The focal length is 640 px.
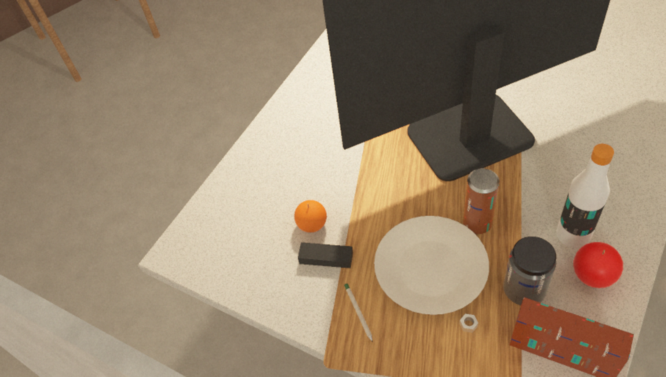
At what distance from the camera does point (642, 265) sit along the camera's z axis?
1.098m

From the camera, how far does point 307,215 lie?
3.829 feet

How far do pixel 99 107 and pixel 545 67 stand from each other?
186.1 cm

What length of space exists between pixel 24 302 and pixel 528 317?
70.3 cm

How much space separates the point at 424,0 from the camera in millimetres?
986

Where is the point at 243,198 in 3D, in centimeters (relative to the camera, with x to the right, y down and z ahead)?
(-18.0, 2.0, 127.5)

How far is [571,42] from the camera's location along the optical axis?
3.976 ft

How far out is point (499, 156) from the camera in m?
1.258

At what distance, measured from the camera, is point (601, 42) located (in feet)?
4.721

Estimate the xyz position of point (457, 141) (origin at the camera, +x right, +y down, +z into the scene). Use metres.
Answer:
(0.253, -0.095, 1.292)

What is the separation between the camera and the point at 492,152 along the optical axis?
126.5 centimetres

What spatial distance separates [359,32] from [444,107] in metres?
0.289

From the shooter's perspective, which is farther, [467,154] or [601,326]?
[467,154]

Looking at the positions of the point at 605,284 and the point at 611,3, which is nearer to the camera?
the point at 605,284

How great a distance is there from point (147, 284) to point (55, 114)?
94.7cm

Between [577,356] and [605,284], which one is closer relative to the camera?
[577,356]

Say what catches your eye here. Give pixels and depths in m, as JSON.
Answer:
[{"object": "monitor", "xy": [448, 69], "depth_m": 1.125}, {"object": "pen", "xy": [358, 312], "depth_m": 1.089}, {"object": "bottle", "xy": [586, 199], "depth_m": 1.022}, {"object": "block", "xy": [325, 254], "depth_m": 1.149}]

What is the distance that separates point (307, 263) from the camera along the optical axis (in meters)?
1.161
